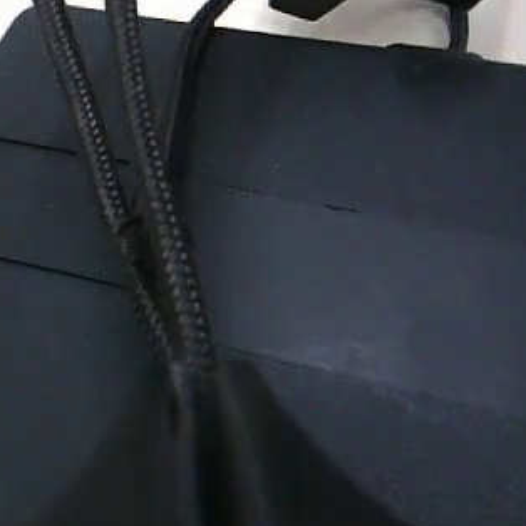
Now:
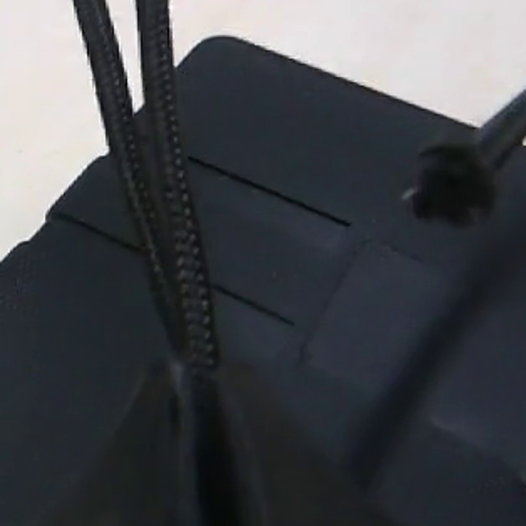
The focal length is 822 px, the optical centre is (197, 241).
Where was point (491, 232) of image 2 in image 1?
[325, 140]
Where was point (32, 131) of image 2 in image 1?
out of view
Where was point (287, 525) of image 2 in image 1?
on the gripper
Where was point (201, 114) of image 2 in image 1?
[22, 94]
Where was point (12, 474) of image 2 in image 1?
out of view
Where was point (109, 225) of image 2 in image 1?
out of view
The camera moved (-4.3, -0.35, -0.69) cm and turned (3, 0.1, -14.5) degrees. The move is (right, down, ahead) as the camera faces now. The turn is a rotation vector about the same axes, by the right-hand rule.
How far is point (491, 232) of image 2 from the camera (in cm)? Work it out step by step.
Same point in image 1: (325, 140)
Lens distortion: small
Without the rotation = (325, 140) rotated by (-3, -0.1, 14.5) degrees = (339, 218)
Disparity in x = 339 - 491 = -152 px
Pixels from centre = 339 - 197 = 142 px
Depth = (focal length * move right - pixels from centre * move ahead) / disparity = (822 * (-4.3) - 142 * (-0.69)) / (-152) = (-3534.6 - (-97.98)) / (-152) = -3436.62 / (-152) = 22.6 cm
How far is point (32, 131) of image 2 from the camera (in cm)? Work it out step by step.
Same point in image 1: out of view, so can't triangulate
Depth ≈ 34.6 cm
